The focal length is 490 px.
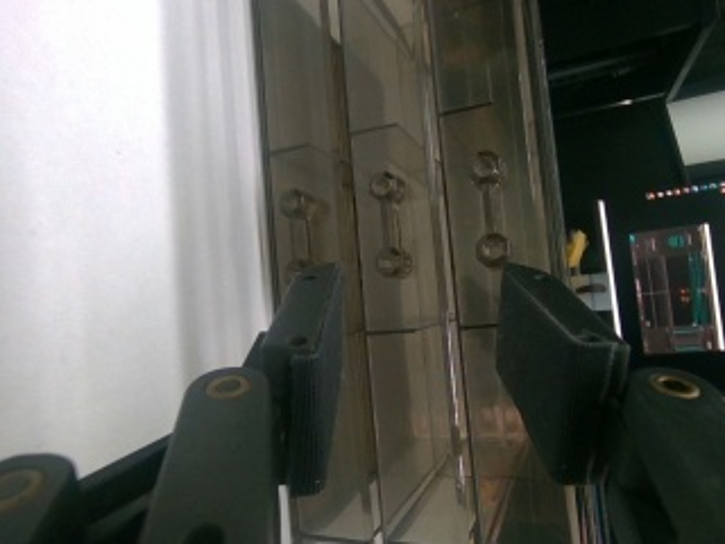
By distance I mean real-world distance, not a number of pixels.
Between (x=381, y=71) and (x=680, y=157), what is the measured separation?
1.59m

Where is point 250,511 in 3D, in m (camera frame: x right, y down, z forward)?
(-0.011, 0.023, 0.047)

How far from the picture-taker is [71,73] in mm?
121

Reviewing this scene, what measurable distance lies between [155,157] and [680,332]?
1437 mm

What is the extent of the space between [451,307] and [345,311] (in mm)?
37

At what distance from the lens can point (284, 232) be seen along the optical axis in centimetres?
18.4

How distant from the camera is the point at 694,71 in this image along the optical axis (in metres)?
1.46

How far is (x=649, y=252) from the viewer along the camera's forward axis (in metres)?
1.28

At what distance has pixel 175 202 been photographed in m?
0.15

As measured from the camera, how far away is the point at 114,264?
12.8 cm

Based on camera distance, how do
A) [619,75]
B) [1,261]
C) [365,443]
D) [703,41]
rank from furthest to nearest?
1. [619,75]
2. [703,41]
3. [365,443]
4. [1,261]

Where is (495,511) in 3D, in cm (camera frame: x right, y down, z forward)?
(4.1, 7.4, 15.2)

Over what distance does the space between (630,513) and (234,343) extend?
0.13 meters

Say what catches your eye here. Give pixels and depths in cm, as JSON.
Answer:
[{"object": "drawer box", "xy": [399, 171], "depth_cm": 16.8}]

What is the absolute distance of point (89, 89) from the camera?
0.13 m

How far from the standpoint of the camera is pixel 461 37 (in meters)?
0.16

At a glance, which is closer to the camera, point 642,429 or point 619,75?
point 642,429

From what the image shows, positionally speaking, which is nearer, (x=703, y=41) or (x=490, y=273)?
(x=490, y=273)
